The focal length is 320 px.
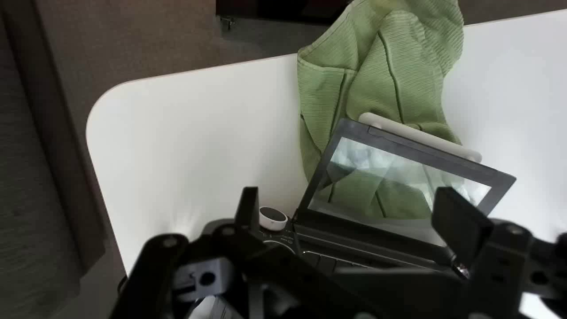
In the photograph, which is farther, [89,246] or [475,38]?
[89,246]

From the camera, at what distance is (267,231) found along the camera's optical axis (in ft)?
1.38

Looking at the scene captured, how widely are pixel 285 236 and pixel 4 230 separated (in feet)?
2.55

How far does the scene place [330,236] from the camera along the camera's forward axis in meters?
0.49

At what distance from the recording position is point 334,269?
41.8 centimetres

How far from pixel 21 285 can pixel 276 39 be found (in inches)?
41.55

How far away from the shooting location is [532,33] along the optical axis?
1.668 ft

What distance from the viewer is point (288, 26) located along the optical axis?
117.7cm

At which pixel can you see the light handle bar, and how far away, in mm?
[418,134], 459 mm

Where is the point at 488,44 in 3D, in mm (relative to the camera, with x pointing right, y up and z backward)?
(315, 180, -503)

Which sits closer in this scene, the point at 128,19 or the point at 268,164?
the point at 268,164

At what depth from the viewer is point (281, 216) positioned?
0.45m

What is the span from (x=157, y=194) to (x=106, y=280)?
975 millimetres

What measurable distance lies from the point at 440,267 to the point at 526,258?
0.49 meters

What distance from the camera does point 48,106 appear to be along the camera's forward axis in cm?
101.9

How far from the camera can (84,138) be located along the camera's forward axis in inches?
45.70

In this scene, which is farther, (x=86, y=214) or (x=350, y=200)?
(x=86, y=214)

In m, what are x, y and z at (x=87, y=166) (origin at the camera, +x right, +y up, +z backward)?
(-0.697, -0.019, -1.147)
